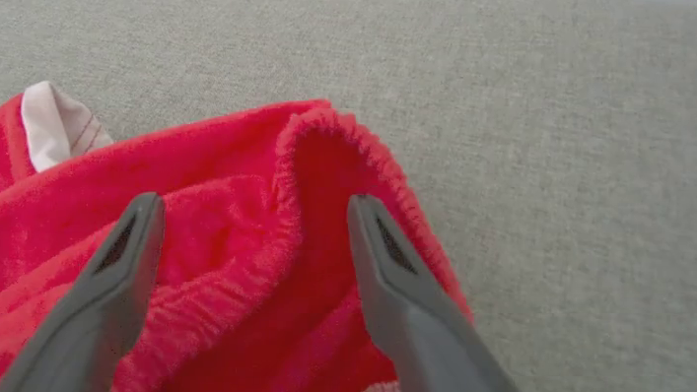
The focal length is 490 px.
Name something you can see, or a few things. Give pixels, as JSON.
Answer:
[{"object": "bunched elastic waistband", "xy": [312, 133]}]

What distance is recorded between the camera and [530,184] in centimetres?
17.8

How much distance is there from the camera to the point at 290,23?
0.809 feet

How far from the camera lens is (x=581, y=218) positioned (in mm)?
170

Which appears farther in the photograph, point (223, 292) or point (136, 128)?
point (136, 128)

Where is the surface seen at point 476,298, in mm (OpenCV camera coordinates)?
(36, 30, 154)

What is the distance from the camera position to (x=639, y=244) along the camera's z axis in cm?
16.4

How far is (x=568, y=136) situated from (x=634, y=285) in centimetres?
5.8

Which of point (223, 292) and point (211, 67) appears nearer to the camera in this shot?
point (223, 292)

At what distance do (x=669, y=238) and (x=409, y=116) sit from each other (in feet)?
0.297

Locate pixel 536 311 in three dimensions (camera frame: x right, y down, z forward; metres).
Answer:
(0.052, 0.032, 0.152)

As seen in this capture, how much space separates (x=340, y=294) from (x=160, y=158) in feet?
0.202

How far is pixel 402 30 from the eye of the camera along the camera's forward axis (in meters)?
0.238

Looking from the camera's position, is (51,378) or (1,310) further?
(1,310)

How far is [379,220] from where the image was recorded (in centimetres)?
9.9

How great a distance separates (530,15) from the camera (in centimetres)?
24.0

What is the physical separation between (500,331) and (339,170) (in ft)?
0.220

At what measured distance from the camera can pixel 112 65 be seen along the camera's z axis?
0.227 meters
